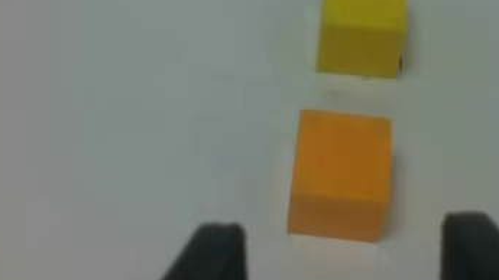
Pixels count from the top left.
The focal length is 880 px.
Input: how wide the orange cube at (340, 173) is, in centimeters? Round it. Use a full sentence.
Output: The orange cube at (340, 173) has a width of 4cm.
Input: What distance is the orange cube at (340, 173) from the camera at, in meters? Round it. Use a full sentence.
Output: From the viewpoint of this photo, the orange cube at (340, 173) is 0.35m away.
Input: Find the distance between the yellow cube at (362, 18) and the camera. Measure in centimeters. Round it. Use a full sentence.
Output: From where the picture was taken, the yellow cube at (362, 18) is about 40cm away.
